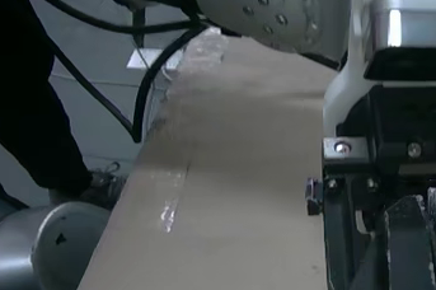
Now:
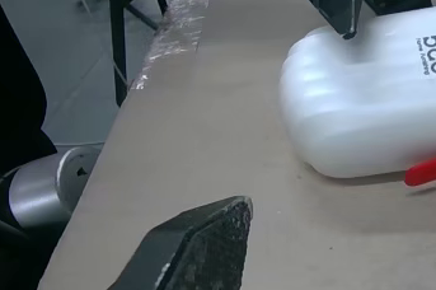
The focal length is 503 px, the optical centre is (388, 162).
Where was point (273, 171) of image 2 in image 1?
out of view
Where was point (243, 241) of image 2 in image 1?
on the gripper
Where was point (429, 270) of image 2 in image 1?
out of view
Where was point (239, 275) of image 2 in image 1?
on the gripper
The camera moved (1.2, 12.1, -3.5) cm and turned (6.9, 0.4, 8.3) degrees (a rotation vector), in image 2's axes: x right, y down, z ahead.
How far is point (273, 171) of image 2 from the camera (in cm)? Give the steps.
In image 1: out of view, so can't triangulate
Depth by eye ~ 21.3 cm
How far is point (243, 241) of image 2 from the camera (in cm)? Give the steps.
In image 1: it moves with the camera, so can't triangulate
Depth by eye ~ 9.7 cm
